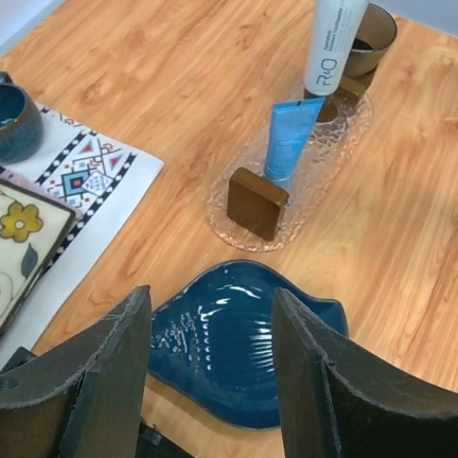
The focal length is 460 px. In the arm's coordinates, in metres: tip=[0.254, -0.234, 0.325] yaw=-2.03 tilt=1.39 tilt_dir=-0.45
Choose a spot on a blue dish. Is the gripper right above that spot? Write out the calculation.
Blue dish: at (211, 333)
Going straight down, the gripper lands at: (223, 418)
Offset right in the picture ≈ -0.012 m
Offset up in the picture ≈ 0.079 m
Picture right, in the arm's axes = (cos(yaw), sin(yaw)) = (cos(-2.03), sin(-2.03)) = (-0.443, -0.896)
Picture up, in the arm's axes = (-sin(yaw), cos(yaw)) = (0.896, -0.443)
Move = offset right × picture right + offset up × picture up = -0.012 × (-0.443, -0.896) + 0.079 × (0.896, -0.443) = (0.076, -0.024) m
New position = tip + move = (0.254, -0.234) + (0.076, -0.024) = (0.330, -0.258) m
Distance to move = √(0.076² + (-0.024)²) = 0.080 m
Lined up (within 0.02 m)? 0.080 ≥ 0.02, so no
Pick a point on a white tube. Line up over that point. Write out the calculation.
White tube: at (330, 55)
Going straight down, the gripper lands at: (223, 418)
Offset right in the picture ≈ 0.090 m
Offset up in the picture ≈ 0.254 m
Picture right, in the arm's axes = (cos(yaw), sin(yaw)) = (cos(-2.03), sin(-2.03)) = (-0.443, -0.896)
Picture up, in the arm's axes = (-sin(yaw), cos(yaw)) = (0.896, -0.443)
Move = offset right × picture right + offset up × picture up = 0.090 × (-0.443, -0.896) + 0.254 × (0.896, -0.443) = (0.188, -0.193) m
New position = tip + move = (0.254, -0.234) + (0.188, -0.193) = (0.442, -0.427) m
Distance to move = √(0.188² + (-0.193)²) = 0.269 m
Lined up to begin with (within 0.02 m)? 0.269 ≥ 0.02, so no
